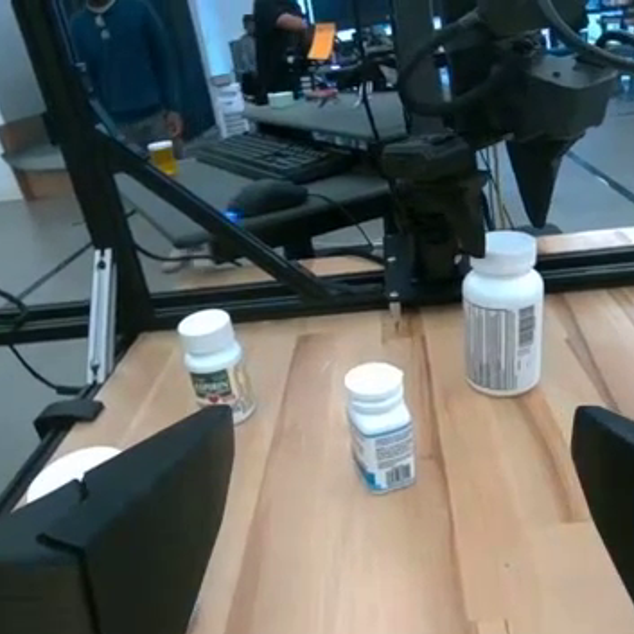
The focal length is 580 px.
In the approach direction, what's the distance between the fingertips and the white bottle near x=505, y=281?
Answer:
Something like 34.5 cm.
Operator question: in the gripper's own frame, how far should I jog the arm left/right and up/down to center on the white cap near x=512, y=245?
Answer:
Aligning the claw with the white cap near x=512, y=245 in the gripper's own frame takes 11.1 cm to the right and 4.4 cm down.
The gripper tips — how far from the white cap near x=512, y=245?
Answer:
About 37.3 cm from the white cap near x=512, y=245.
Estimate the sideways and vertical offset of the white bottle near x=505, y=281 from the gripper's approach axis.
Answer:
Move 10.6 cm to the right and 7.1 cm down.
